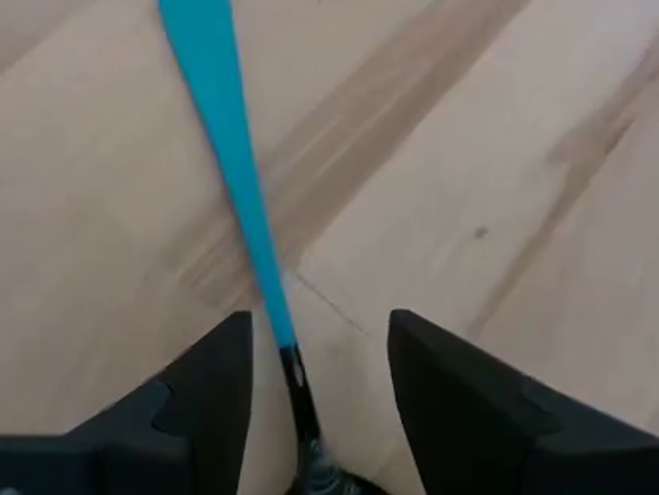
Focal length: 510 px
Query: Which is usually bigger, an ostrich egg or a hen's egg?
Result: An ostrich egg is much bigger than a hen's egg.
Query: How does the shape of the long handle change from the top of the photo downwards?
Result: It starts out wide and flat at the top and tapers to a thin neck lower down.
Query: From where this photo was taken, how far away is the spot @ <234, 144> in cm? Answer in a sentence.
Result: Judging by eye, the spot @ <234, 144> is 13.7 centimetres from the camera.
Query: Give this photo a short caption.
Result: Teal-handled object between black gripper fingers
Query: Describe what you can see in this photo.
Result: A long, thin object with a teal handle and a black lower part lies on a pale wooden surface with brown streaks. Two black gripper fingers come in from the bottom left and bottom right, and the object's lower end lies between them, partly cut off by the edge of the photo.
